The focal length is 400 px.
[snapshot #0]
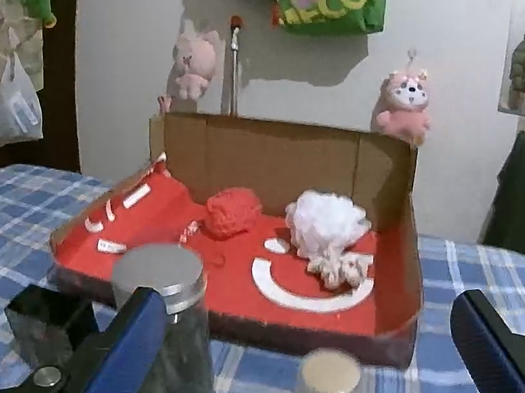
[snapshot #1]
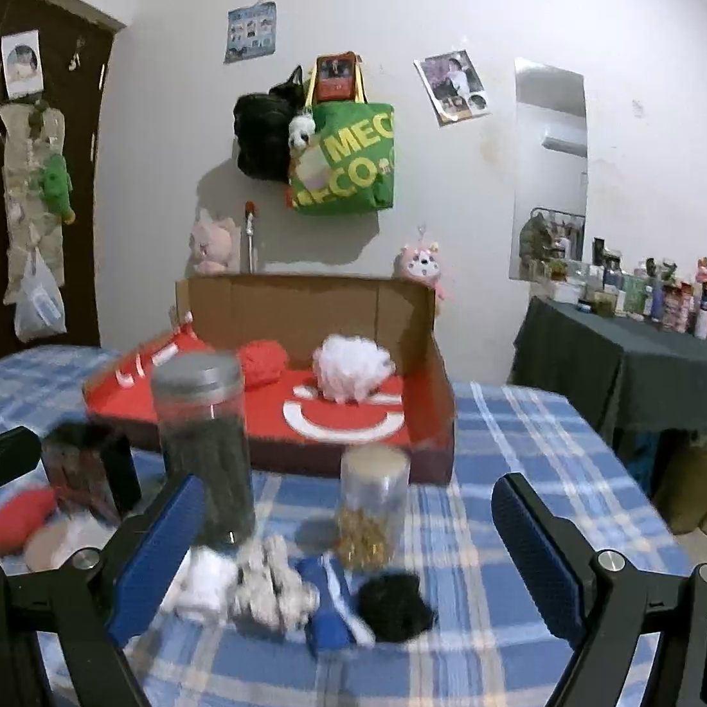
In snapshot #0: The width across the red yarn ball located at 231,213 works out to 8.0 centimetres.
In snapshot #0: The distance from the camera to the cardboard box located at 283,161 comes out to 54.3 centimetres.
